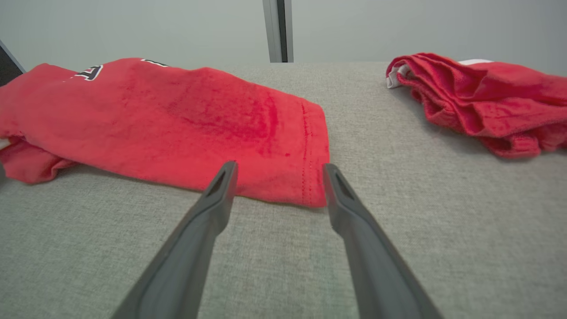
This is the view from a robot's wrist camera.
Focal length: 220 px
(1) Estimate depth: the red hem at pixel (305, 177).
Solution: The depth of the red hem at pixel (305, 177) is 13.5 centimeters.
(2) Who's closer to the camera, point (272, 253) or point (251, 170)?
Solution: Out of point (272, 253) and point (251, 170), closest to the camera is point (272, 253).
(3) Estimate the distance that separates the red hem at pixel (305, 177) and point (472, 70).
Solution: The red hem at pixel (305, 177) and point (472, 70) sit about 14.8 centimeters from each other.
(4) Find the depth of point (489, 157).
Solution: Point (489, 157) has a depth from the camera of 15.5 centimeters.
(5) From where this photo was taken, how far away is point (52, 130)?
Solution: Point (52, 130) is at a depth of 16.3 centimeters.
(6) For this image, determine the depth of point (472, 70).
Solution: From the lens, point (472, 70) is about 15.1 centimeters away.
(7) Work out how far point (125, 25) is from the camera's viewpoint.
Solution: From where the picture was taken, point (125, 25) is about 61.3 centimeters away.
